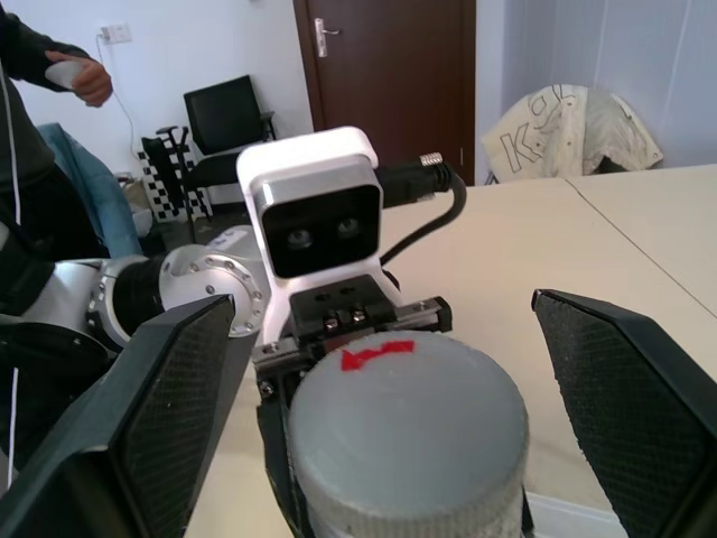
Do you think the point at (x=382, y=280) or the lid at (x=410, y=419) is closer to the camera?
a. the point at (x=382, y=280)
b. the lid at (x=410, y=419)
b

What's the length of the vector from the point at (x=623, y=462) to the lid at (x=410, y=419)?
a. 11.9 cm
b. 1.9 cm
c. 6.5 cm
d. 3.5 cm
d

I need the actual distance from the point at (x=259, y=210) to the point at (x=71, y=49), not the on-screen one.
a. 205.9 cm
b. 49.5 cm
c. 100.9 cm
c

